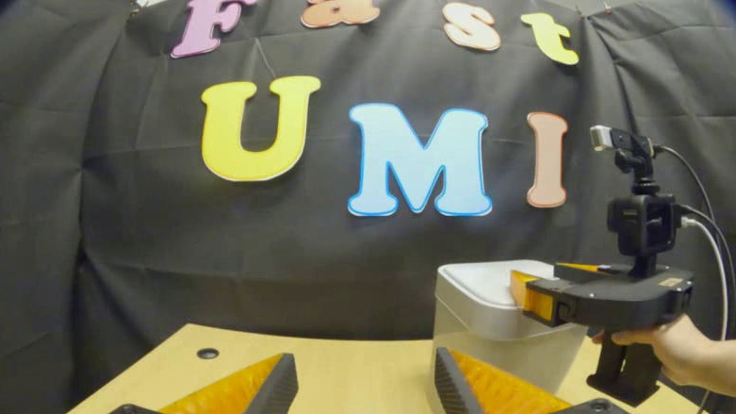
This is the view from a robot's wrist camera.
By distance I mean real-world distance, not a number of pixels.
Going straight from pixel column 253, row 74 to pixel column 568, row 95 covers 97.5 cm.
Pixel column 538, row 241 appears at a camera distance of 76.6 cm.
Measured point to point, pixel column 420, row 303 and pixel column 391, row 306 are 8.2 cm apart.
Pixel column 391, row 306 lies at roughly 77.0 cm from the camera.
Pixel column 482, row 62 lies at roughly 76.9 cm from the camera.
